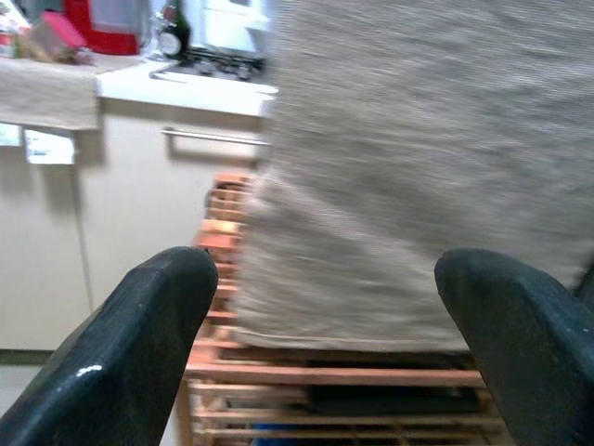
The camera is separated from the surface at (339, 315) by 335 millimetres.
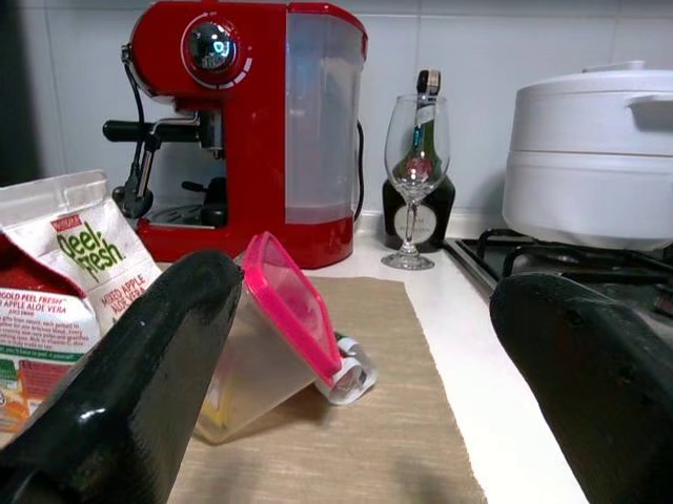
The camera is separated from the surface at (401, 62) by 617 millimetres.
